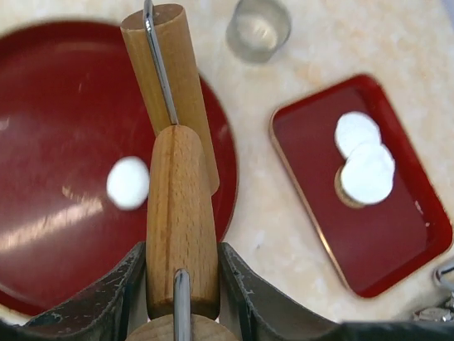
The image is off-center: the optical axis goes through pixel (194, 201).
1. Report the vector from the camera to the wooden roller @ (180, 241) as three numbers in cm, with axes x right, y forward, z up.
[-0.5, 11.7, -1.3]
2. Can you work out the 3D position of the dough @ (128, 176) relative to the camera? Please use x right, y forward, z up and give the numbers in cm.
[-6.3, 34.6, 2.4]
